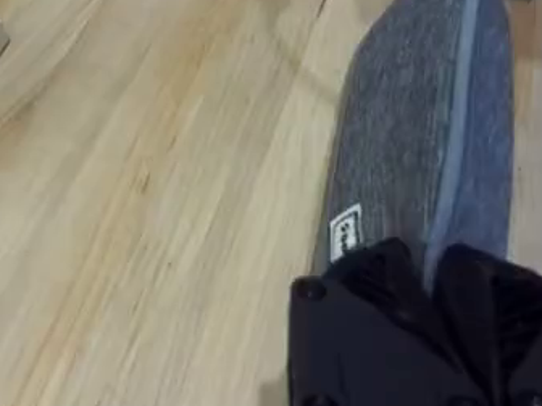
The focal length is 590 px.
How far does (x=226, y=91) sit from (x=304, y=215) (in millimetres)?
94

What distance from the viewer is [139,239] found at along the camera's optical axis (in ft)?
0.950

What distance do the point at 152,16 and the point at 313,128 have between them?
133mm

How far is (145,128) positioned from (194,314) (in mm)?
115

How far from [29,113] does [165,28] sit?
0.325 ft

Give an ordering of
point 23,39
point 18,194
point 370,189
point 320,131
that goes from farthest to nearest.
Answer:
point 23,39, point 320,131, point 18,194, point 370,189

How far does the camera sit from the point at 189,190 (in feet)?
1.001

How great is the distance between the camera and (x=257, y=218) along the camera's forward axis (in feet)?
0.974

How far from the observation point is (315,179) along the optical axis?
31.0 centimetres

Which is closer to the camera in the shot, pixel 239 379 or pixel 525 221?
pixel 239 379

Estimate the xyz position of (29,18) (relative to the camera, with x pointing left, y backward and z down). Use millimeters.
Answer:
(151, -372, -116)

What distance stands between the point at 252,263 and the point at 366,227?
85 mm

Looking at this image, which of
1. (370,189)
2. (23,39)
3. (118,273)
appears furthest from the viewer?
(23,39)

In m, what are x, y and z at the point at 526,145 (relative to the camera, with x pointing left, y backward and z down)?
(-0.142, -0.326, -0.032)

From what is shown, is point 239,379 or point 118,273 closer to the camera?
point 239,379

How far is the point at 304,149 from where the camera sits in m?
0.321

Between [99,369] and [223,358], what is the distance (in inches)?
2.12

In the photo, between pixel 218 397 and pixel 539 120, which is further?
pixel 539 120

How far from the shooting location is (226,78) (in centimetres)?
34.8

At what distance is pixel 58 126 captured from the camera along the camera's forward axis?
32.6 centimetres

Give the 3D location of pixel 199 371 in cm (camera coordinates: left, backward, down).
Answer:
(3.1, -25.5, 7.3)

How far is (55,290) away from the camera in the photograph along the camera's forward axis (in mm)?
274

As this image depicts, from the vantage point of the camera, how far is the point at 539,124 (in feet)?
1.098
